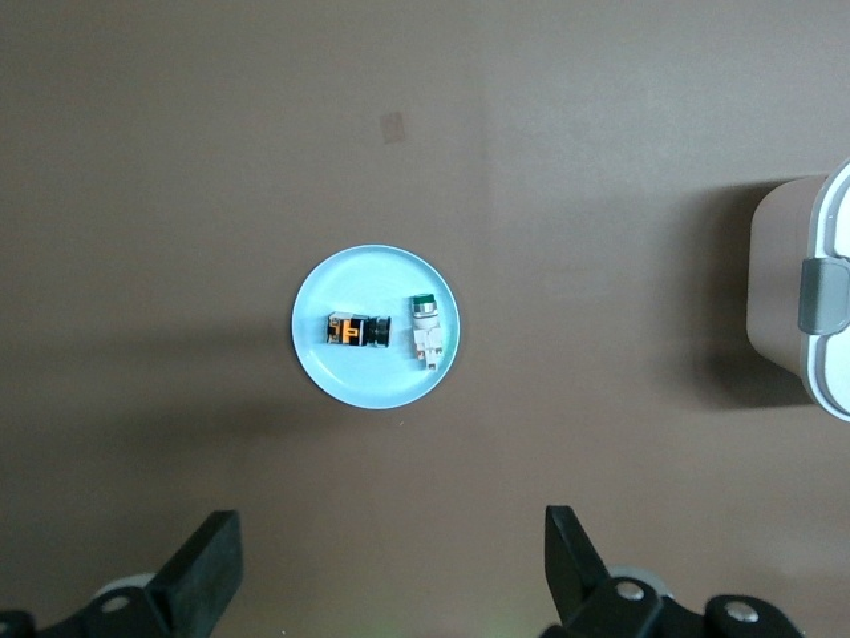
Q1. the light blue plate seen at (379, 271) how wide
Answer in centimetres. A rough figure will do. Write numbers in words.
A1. Eighteen centimetres.

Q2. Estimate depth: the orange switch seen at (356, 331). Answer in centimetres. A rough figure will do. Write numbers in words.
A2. Fifty-five centimetres.

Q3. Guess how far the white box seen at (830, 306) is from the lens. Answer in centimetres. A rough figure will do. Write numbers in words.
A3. Forty-two centimetres.

